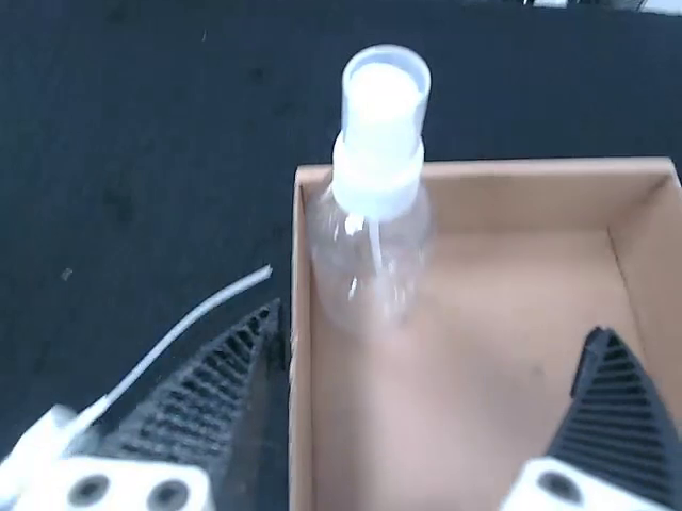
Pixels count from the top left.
Guess how far pixel <546, 18> is from the lens. I need it in centimeters. Reply in plain English. Answer: Depth: 30.7 centimetres.
Please tell me whether pixel <252, 145> or the cardboard box located at <501, 203> is farther from the camera. Reply in plain English. Answer: Pixel <252, 145> sits farther back.
Tell which is farther away: pixel <299, 84> or pixel <610, 260>. Reply in plain English. Answer: Pixel <299, 84> is deeper.
